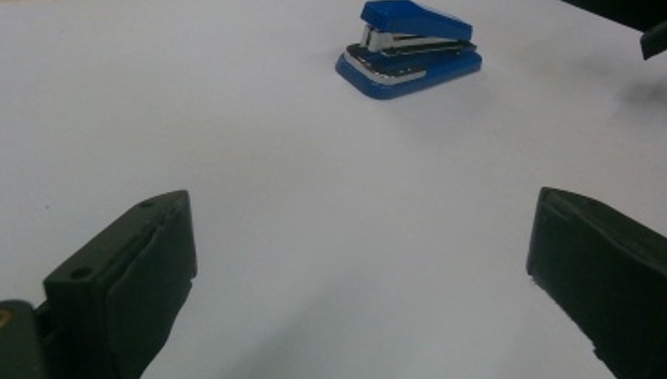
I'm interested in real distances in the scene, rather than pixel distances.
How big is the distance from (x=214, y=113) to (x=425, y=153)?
5.27 inches

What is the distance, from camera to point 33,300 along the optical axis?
144 millimetres

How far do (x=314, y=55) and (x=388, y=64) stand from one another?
63 millimetres

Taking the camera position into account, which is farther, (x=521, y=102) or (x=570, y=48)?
(x=570, y=48)

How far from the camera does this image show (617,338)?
7.1 centimetres

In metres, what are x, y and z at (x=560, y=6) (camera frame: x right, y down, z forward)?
(0.311, -0.251, 0.538)

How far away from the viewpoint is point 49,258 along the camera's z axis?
0.16 metres

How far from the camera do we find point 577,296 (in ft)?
0.26

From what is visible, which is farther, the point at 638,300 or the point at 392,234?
the point at 392,234

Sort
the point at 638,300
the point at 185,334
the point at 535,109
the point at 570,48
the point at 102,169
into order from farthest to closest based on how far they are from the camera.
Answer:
the point at 570,48
the point at 535,109
the point at 102,169
the point at 185,334
the point at 638,300

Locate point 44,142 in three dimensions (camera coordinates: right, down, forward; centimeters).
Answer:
(-15.1, -2.5, 20.0)

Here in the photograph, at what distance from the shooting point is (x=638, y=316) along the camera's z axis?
0.07 meters

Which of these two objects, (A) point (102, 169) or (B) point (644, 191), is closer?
(A) point (102, 169)

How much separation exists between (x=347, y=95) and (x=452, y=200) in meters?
0.11

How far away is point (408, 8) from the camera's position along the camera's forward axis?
11.04 inches

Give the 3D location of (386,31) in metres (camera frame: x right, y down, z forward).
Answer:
(0.036, -0.107, 0.266)

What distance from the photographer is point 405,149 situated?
0.820 ft

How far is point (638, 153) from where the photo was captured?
11.83 inches

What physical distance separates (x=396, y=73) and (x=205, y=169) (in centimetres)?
15.5

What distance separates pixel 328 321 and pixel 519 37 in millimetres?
400

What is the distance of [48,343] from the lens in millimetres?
56

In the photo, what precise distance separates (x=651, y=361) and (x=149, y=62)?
295mm

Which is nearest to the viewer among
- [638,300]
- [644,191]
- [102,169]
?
[638,300]
